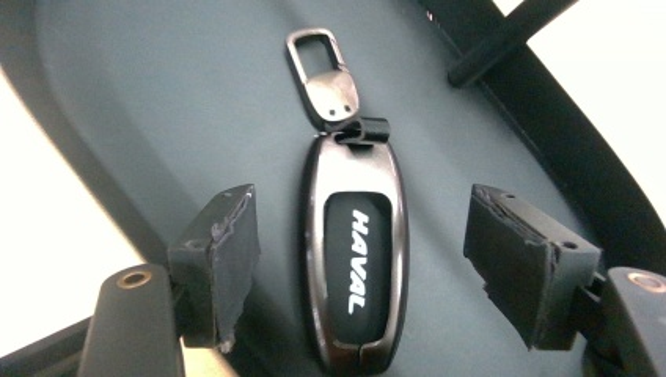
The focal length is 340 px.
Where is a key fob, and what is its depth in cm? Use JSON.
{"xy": [357, 242], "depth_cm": 10.9}
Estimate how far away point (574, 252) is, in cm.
6.6
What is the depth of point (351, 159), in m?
0.116
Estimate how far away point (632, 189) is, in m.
0.135
